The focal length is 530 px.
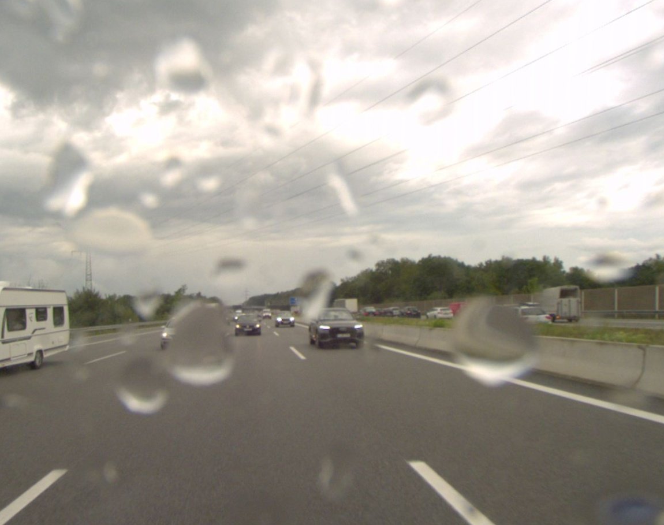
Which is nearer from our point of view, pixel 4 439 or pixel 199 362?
pixel 4 439

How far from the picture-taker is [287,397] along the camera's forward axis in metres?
9.96

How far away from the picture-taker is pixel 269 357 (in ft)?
59.7

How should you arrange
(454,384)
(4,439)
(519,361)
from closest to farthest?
(4,439)
(454,384)
(519,361)

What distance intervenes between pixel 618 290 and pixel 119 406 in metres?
54.1

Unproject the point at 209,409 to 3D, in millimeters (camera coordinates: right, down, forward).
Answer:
(-2134, 2511, 8593)

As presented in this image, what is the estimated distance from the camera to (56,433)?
6.84m

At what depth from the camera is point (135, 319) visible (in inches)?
2714

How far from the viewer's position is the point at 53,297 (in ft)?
52.9

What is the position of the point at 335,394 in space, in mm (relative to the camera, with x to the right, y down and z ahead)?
(-11, 2586, 10217)

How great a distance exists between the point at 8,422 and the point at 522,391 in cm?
927

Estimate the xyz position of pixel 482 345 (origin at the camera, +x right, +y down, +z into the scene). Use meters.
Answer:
(4.16, 2.44, 15.75)

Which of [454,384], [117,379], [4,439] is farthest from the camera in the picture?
[117,379]

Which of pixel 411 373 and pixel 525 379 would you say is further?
pixel 411 373

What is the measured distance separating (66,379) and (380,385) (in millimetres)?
8256

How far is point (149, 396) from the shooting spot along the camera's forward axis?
10.0m

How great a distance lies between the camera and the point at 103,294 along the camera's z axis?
64295mm

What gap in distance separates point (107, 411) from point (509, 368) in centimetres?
973

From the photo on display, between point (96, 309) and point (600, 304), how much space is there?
55.9 metres

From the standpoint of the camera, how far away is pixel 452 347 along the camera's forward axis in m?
17.8

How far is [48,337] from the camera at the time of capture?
15.5 meters

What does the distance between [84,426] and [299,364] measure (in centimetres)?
903

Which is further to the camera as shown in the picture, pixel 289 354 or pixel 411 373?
pixel 289 354
